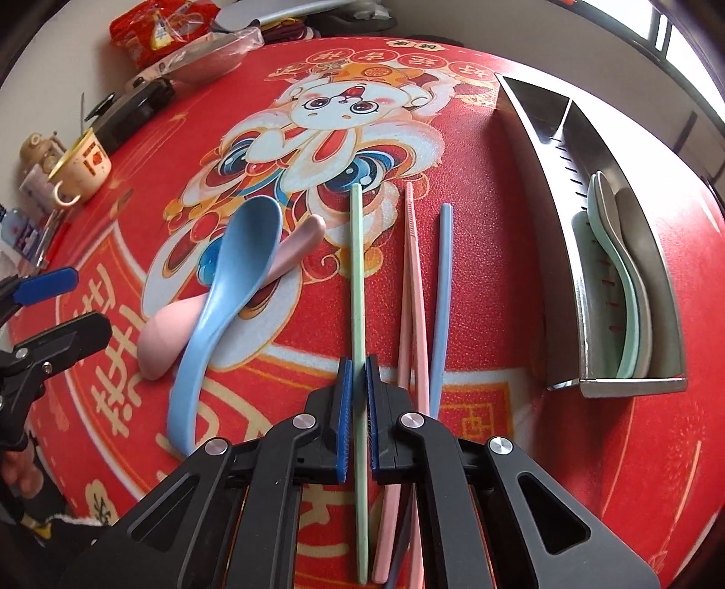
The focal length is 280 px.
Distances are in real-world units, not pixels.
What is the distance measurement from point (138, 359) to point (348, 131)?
0.229m

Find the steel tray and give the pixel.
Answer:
[629,384]

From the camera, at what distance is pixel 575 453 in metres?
0.095

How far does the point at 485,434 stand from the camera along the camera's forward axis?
0.357 ft

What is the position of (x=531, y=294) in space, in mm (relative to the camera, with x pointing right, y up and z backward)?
(95, 4, -132)

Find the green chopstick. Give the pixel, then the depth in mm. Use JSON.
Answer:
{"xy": [357, 272], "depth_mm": 144}

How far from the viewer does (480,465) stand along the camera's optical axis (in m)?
0.063

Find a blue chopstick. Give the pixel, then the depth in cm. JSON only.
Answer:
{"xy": [442, 290], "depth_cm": 13.1}

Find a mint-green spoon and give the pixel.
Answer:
(628,308)

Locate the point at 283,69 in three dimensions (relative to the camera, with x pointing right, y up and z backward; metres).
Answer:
(-0.109, 0.342, -0.298)

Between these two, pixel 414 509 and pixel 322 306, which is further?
pixel 322 306

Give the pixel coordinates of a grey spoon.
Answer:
(611, 213)

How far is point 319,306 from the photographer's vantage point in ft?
0.467

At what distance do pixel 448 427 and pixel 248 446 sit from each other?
0.282ft

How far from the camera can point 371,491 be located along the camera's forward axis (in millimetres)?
104

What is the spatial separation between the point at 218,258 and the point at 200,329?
4.0cm

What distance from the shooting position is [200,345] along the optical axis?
0.384ft

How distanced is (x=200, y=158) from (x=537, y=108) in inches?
13.48

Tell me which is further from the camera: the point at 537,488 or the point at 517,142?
the point at 517,142

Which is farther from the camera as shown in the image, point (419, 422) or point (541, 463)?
point (541, 463)

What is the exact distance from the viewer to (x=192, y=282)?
158 mm

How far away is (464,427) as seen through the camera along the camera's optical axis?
4.39 inches
